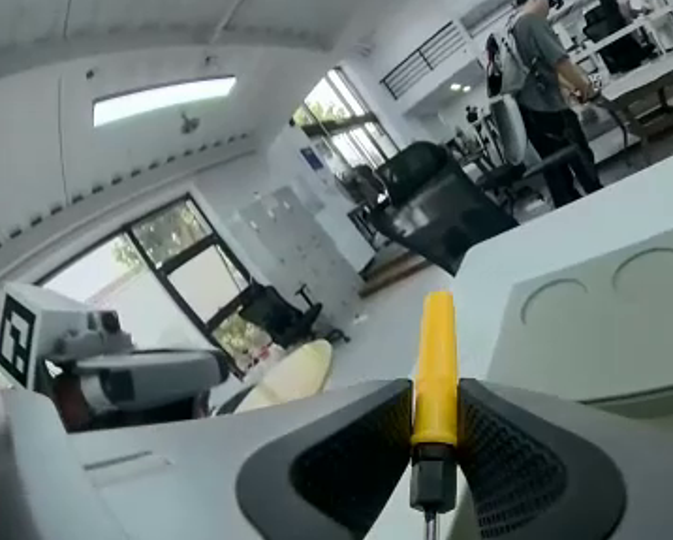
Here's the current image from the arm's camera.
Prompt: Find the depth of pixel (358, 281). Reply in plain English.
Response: The estimated depth of pixel (358, 281) from the camera is 161.9 inches.

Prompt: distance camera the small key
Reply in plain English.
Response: The camera can't see the small key from here.

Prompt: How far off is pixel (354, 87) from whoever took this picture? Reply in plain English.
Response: Along the camera's viewing axis, pixel (354, 87) is 197.4 inches out.

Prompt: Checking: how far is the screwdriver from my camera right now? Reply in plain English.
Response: The picture puts the screwdriver at a depth of 4.6 inches.

